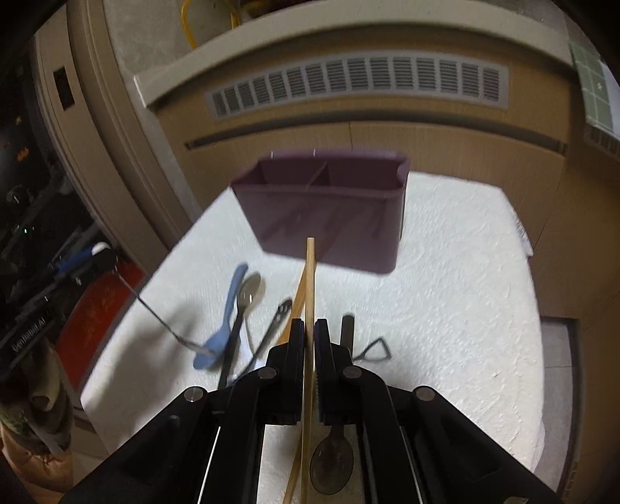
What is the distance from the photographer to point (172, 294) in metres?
0.291

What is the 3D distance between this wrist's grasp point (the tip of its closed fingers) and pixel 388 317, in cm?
10.8

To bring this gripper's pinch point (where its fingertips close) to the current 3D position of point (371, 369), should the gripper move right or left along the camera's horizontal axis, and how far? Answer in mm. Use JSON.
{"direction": "right", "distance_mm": 50}

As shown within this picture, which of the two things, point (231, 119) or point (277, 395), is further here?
point (231, 119)

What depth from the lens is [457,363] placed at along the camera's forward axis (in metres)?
0.159

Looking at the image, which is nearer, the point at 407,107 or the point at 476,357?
the point at 476,357

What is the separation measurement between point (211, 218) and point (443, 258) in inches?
15.00

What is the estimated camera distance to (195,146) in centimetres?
52.1

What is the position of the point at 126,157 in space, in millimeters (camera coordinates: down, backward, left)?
(-272, -432, 467)

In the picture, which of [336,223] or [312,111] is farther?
[312,111]

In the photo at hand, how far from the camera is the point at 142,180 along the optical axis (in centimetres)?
49.0

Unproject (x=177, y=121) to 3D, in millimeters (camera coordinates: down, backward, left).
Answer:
(-365, -465, 337)

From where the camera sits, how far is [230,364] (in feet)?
0.659

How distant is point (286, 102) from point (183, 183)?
420 millimetres

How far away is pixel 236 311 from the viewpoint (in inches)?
9.75

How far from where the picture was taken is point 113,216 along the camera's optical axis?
48.4 cm

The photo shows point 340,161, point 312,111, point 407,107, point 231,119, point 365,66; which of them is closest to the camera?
point 340,161

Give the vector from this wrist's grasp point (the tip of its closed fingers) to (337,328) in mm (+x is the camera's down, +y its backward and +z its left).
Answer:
(23, -83, -25)

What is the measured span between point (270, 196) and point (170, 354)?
0.204 m

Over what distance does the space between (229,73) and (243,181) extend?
309mm

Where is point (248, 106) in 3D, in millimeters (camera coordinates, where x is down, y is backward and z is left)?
(-316, -394, 120)

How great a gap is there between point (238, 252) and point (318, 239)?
0.136 meters

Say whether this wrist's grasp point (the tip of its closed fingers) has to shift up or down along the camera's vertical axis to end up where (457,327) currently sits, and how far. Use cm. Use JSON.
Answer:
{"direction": "down", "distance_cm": 2.1}

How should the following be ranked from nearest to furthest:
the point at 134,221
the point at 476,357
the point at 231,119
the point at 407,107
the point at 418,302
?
the point at 476,357 < the point at 418,302 < the point at 407,107 < the point at 231,119 < the point at 134,221

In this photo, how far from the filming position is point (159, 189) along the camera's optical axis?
1.762 ft

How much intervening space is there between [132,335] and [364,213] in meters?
0.324

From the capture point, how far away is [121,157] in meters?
0.436
